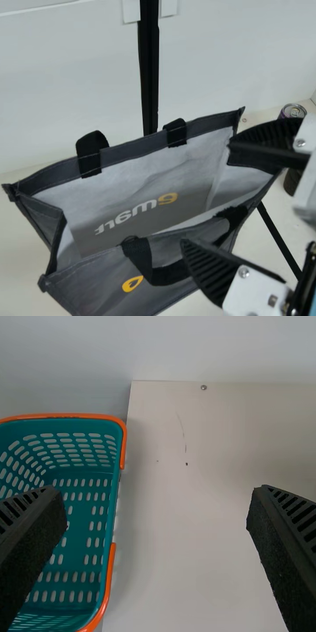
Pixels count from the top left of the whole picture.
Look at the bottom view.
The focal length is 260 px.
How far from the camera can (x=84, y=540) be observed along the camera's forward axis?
0.59 m

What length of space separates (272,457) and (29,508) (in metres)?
0.49

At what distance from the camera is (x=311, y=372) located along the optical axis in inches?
21.85

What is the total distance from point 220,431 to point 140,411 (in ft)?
0.60

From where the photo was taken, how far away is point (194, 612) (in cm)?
38.7

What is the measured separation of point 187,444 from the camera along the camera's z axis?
1.713 ft

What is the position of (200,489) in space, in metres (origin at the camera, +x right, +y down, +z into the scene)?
(0.080, 0.029, 0.477)

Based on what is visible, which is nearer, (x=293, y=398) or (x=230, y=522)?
(x=230, y=522)

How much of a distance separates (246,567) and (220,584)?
0.169 feet

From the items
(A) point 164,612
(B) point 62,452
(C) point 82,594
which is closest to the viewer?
(A) point 164,612

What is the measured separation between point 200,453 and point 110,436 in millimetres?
189

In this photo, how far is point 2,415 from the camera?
2.130 ft

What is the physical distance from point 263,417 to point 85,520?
1.532 feet

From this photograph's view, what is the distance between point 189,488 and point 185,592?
0.18 m

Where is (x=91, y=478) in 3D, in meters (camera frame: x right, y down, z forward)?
(-0.168, 0.012, 0.660)

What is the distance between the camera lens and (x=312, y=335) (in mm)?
480

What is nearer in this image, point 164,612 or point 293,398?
point 164,612

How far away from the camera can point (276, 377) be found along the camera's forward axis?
57.5 centimetres

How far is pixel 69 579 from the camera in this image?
1.728 ft

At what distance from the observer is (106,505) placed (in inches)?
24.67

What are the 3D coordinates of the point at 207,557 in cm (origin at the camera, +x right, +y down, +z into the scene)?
(8.1, 13.8, 42.2)

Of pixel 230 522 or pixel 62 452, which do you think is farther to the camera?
pixel 62 452

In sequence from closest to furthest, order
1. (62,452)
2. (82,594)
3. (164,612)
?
(164,612) → (82,594) → (62,452)
